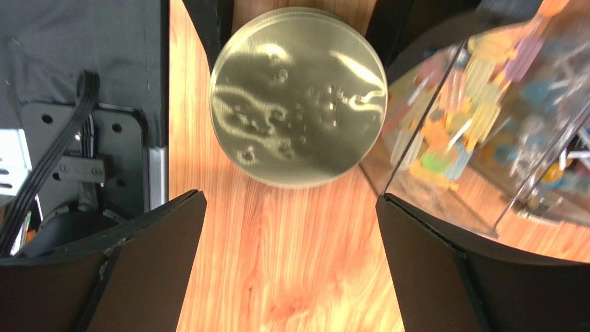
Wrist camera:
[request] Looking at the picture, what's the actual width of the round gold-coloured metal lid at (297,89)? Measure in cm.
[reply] 8.2 centimeters
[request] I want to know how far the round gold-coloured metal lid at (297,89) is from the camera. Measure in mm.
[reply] 132 millimeters
